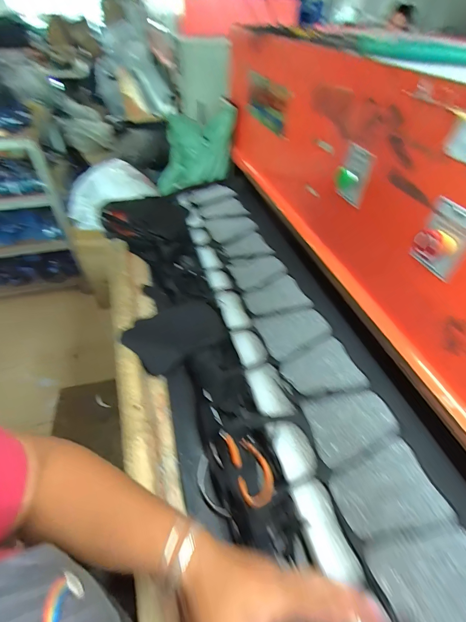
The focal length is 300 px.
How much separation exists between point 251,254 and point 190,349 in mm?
332

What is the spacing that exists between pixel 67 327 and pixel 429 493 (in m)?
2.111

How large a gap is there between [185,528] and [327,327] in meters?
0.428

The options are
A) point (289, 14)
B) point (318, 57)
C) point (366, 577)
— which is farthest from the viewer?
point (289, 14)

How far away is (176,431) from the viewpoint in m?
0.484

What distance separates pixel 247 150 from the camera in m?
1.013

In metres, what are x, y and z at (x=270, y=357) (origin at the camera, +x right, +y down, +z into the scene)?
(0.069, 0.085, 0.553)

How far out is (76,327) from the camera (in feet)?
6.648

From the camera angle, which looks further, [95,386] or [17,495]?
[95,386]

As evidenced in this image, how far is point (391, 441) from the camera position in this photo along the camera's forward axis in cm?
45.5

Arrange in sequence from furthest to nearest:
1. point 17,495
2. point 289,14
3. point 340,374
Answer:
point 289,14 > point 340,374 > point 17,495

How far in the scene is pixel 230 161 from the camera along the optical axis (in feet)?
3.629

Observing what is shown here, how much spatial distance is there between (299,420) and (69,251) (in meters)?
1.738

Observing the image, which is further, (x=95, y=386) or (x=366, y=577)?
(x=95, y=386)

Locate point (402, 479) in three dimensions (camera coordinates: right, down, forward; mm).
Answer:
(236, 234, 419)

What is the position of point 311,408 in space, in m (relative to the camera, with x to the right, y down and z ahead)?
(0.128, 0.157, 0.488)

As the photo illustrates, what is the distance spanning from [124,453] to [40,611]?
0.231 meters

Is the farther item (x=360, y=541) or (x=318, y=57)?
(x=318, y=57)

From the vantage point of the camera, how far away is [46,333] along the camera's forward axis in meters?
1.980

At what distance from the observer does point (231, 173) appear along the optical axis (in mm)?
1126

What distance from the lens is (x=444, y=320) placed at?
0.428 meters

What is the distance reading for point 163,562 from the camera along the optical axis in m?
0.258

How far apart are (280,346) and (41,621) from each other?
456 mm
